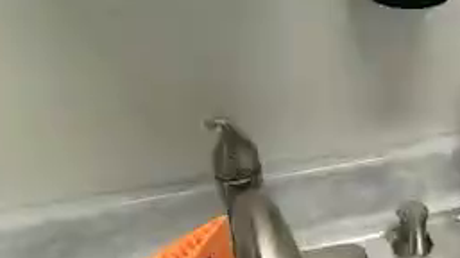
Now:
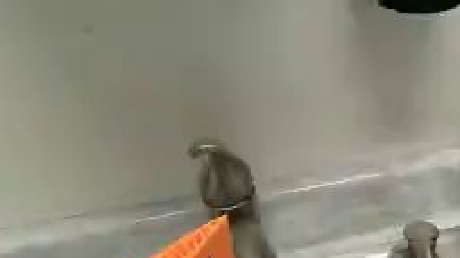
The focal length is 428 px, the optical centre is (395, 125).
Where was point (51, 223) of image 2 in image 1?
[74, 200]
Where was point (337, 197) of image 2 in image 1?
[336, 180]
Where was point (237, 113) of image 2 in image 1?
[244, 101]
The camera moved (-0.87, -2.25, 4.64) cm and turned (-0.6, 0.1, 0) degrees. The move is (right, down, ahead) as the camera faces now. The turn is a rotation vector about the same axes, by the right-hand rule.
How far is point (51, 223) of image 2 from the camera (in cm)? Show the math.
Same point in image 1: (74, 200)
Lens distortion: small
With the camera's turn undone = (74, 200) rotated by (0.6, -0.1, 0) degrees = (73, 195)
Shift in y = 195 - 223 = -28 px
Pixels from centre = 195 - 125 = 70 px
Depth = (focal length * move down - pixels from centre * move ahead) / shift = (428 * (-2.25) - 70 * 4.64) / (-28) = (-963 - 324.8) / (-28) = -1287.8 / (-28) = 46.0 cm
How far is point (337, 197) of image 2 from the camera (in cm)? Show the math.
Same point in image 1: (336, 180)
Lens distortion: small
With the camera's turn undone = (336, 180) rotated by (0.6, -0.1, 0) degrees = (335, 175)
Shift in y = 175 - 197 = -22 px
Pixels from centre = 175 - 125 = 50 px
Depth = (focal length * move down - pixels from centre * move ahead) / shift = (428 * (-2.25) - 50 * 4.64) / (-22) = (-963 - 232) / (-22) = -1195 / (-22) = 54.3 cm
